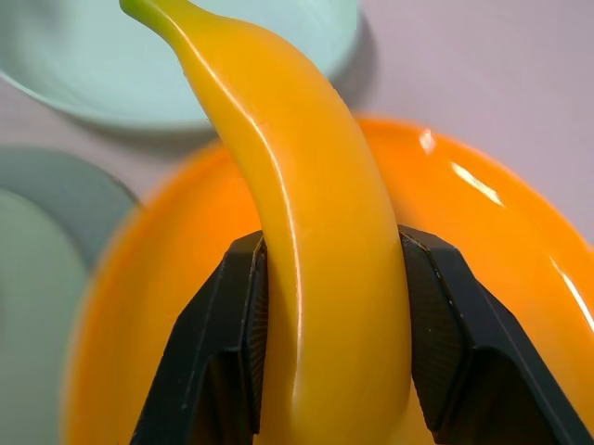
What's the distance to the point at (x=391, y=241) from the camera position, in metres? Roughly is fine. 0.09 metres
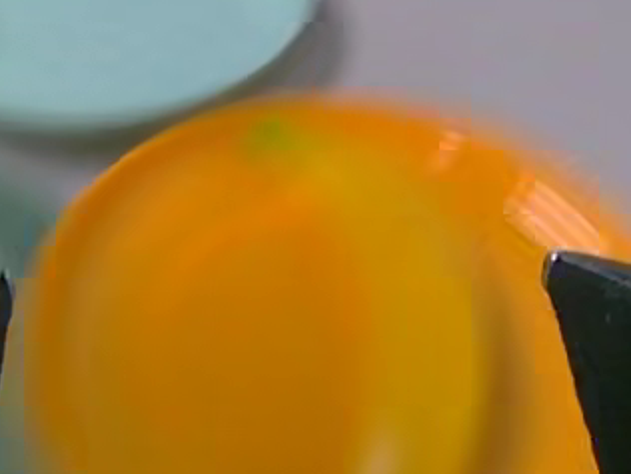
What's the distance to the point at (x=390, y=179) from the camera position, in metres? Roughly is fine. 0.29 metres
